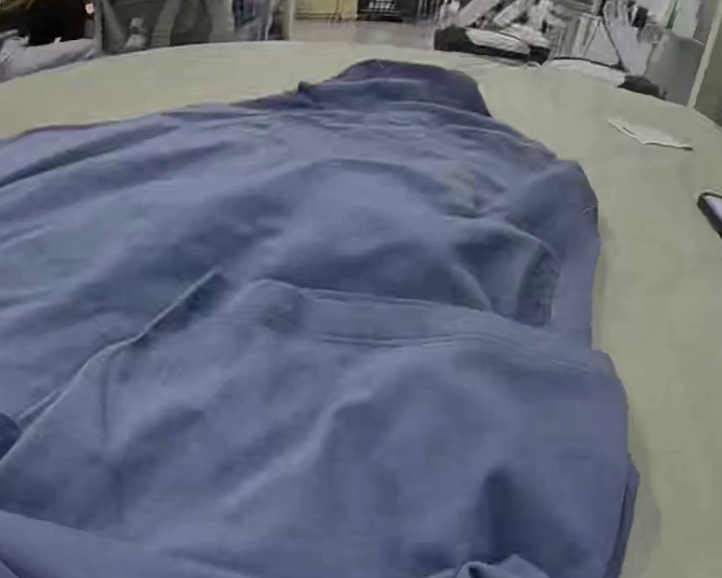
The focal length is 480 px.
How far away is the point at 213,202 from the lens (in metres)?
0.237

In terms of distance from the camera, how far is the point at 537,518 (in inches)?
4.12

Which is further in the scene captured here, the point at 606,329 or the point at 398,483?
the point at 606,329

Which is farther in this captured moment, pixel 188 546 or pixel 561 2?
pixel 561 2

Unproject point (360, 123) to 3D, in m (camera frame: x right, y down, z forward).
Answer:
(-0.005, -0.134, 0.387)

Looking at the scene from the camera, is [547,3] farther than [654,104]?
Yes

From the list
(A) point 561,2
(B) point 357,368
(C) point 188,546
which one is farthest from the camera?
(A) point 561,2

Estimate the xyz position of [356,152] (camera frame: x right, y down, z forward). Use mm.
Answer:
(-6, -92, 328)

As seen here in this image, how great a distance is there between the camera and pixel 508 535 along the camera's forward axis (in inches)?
4.09

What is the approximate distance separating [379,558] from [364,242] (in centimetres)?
13.3

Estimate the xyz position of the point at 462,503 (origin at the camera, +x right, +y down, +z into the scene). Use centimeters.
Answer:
(2.4, 5.2, 10.9)

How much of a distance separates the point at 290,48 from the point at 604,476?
0.971m

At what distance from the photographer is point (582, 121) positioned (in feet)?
1.744

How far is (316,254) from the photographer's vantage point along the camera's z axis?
0.668 ft

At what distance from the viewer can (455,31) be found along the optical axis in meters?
3.346

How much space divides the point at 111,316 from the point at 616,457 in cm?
19.3

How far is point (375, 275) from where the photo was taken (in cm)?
19.6

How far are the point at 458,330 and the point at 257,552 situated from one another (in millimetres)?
91

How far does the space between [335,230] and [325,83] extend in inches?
10.70

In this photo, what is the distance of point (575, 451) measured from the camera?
11.8 cm

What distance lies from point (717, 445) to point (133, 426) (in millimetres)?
207

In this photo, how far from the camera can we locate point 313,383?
154 mm

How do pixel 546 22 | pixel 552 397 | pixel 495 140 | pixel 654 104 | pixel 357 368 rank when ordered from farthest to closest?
pixel 546 22, pixel 654 104, pixel 495 140, pixel 357 368, pixel 552 397
